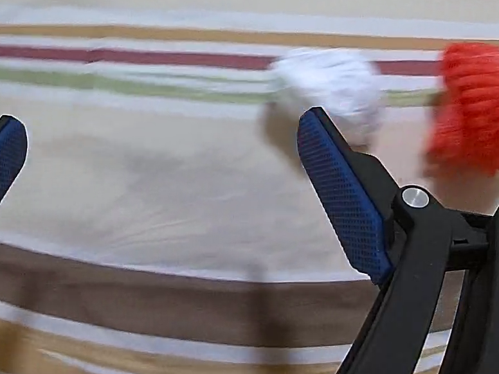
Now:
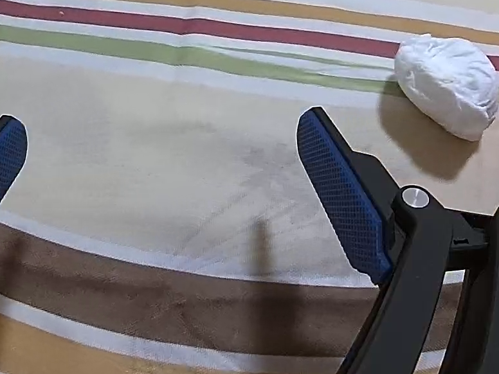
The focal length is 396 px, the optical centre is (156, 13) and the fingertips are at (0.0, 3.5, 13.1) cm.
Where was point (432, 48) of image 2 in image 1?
[305, 60]
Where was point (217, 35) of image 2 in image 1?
[120, 62]
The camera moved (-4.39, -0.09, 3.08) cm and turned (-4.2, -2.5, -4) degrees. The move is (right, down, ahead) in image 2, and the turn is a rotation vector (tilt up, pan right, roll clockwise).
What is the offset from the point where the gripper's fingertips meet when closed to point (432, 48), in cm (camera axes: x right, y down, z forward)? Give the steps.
Same point in image 1: (305, 60)
Lens distortion: too large to triangulate
Depth ≈ 14.0 cm
Right of the camera ≈ 11.9 cm
Down from the camera ≈ 1.5 cm
From the fingertips = (right, down, depth) - fingertips = (11.9, 1.5, 14.0) - (0.0, 3.5, 13.1) = (11.9, -2.0, 0.9) cm
Between the fingers? no
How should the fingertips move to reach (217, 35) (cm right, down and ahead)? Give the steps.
Same point in image 1: (120, 62)
Lens distortion: small
With the camera's turn undone = (120, 62) rotated by (4.2, 2.5, 4) degrees = (135, 31)
Shift in x = 135 - 217 = -82 px
Pixels from centre = 135 - 156 = -21 px
Depth = (focal length × move right - pixels from centre × move ahead) / shift = (396 × (-4.39) - (-21) × 3.08) / (-82) = (-1738.44 - (-64.68)) / (-82) = -1673.76 / (-82) = 20.4 cm
Right of the camera = (x - centre x) × depth / focal length = (217 - 156) × 20.4 / 396 = 3.1 cm
Down from the camera = (y - centre y) × depth / focal length = (35 - 13) × 20.4 / 396 = 1.1 cm
From the fingertips = (right, down, depth) - fingertips = (3.1, 1.1, 20.4) - (0.0, 3.5, 13.1) = (3.1, -2.4, 7.3) cm
Between the fingers? no
